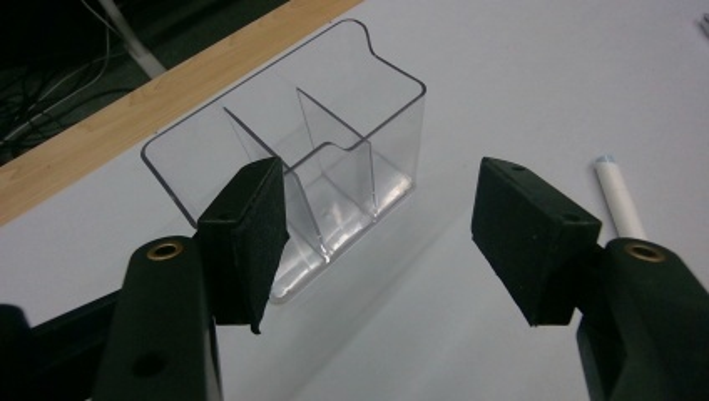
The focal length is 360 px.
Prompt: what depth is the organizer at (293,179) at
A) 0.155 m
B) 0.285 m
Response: A) 0.155 m

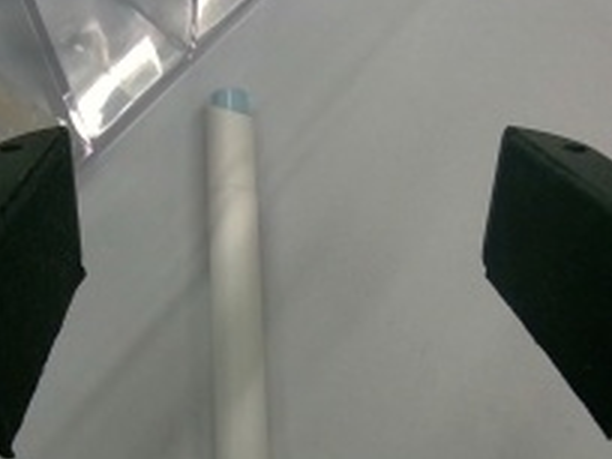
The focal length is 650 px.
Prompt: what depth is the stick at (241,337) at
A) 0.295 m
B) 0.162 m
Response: B) 0.162 m

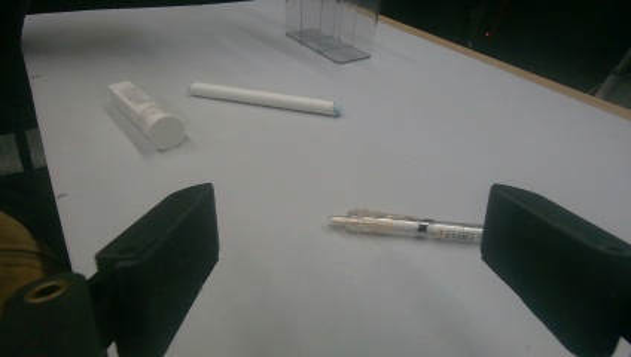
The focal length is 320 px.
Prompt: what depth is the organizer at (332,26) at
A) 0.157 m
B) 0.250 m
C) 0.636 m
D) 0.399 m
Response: D) 0.399 m

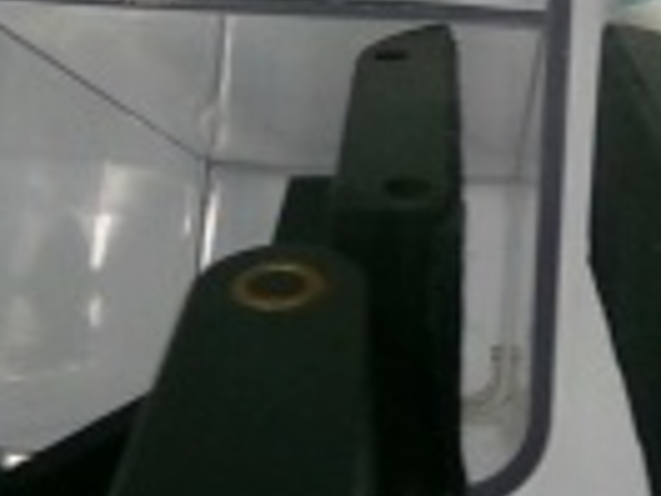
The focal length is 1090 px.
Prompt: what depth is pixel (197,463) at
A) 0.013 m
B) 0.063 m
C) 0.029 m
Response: B) 0.063 m

